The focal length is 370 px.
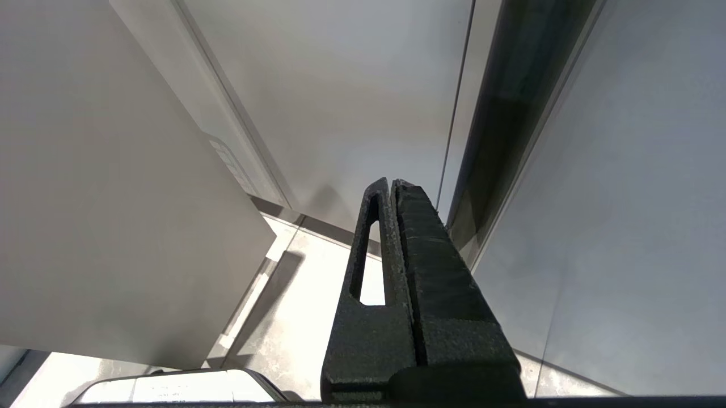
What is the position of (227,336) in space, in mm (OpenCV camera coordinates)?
(-286, 285, 777)

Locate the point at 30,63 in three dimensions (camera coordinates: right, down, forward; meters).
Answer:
(-0.264, -0.113, 0.289)

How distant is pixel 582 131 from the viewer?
225 mm

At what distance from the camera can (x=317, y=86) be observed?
40.8cm

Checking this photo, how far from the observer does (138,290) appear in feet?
1.56

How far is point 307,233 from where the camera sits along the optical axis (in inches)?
32.60

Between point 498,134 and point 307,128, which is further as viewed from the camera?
point 307,128

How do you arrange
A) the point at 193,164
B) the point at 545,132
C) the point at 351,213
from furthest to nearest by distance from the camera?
the point at 351,213
the point at 193,164
the point at 545,132

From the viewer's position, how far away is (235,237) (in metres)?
0.65

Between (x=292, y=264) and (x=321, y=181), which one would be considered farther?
(x=292, y=264)

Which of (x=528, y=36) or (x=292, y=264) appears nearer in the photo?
(x=528, y=36)

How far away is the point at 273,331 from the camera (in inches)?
30.17

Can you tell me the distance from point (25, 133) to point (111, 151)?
0.253 feet

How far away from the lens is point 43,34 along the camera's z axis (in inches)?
11.43

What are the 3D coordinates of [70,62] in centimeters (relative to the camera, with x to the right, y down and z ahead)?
(-25.2, -12.3, 31.4)

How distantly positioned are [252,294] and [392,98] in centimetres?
59.6

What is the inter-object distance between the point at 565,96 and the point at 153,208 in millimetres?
456

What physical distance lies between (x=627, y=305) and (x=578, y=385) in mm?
374

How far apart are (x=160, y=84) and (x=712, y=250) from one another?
0.54 metres

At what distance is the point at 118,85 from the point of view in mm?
359

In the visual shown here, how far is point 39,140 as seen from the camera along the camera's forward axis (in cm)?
31.2

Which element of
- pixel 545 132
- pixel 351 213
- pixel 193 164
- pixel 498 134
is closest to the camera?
pixel 545 132

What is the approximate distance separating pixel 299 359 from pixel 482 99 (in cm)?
62.7
